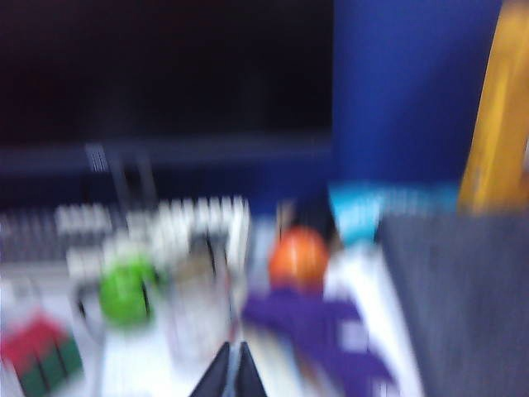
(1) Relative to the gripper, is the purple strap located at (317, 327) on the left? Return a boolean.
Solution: False
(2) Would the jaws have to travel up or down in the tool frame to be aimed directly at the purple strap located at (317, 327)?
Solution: Down
